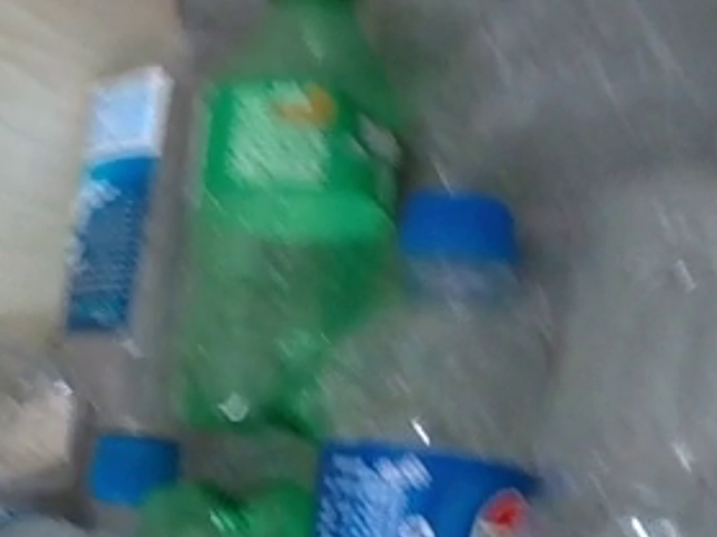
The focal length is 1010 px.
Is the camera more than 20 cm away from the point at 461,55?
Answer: yes
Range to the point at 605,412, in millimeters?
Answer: 213 mm
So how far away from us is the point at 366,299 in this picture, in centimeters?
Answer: 29.5 cm
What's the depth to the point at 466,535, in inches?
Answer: 9.3 in
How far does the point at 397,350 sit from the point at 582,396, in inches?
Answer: 2.3 in
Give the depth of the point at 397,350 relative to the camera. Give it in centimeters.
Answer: 26.3 cm
